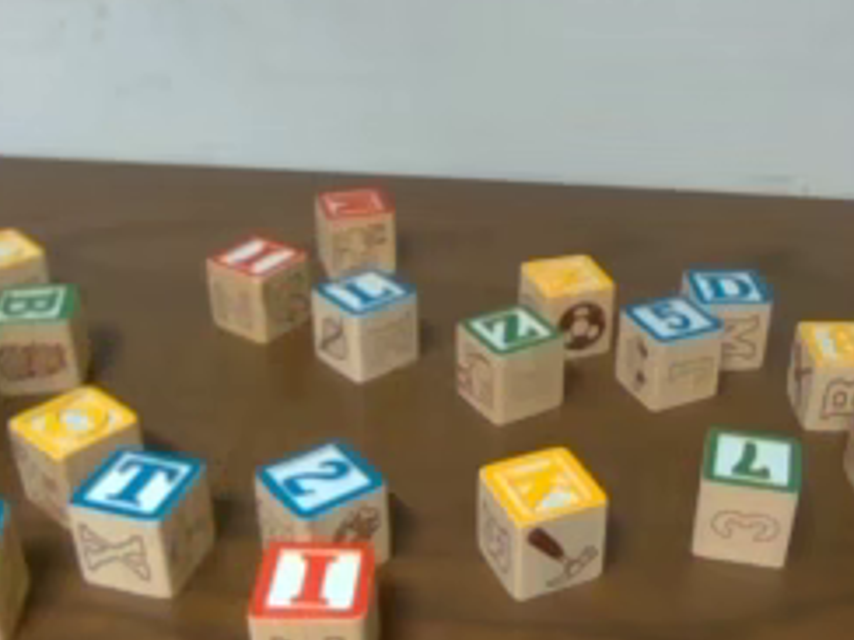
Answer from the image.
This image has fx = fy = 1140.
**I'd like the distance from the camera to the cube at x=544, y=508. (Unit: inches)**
12.9 inches, roughly.

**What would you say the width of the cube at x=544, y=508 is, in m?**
The cube at x=544, y=508: about 0.040 meters.

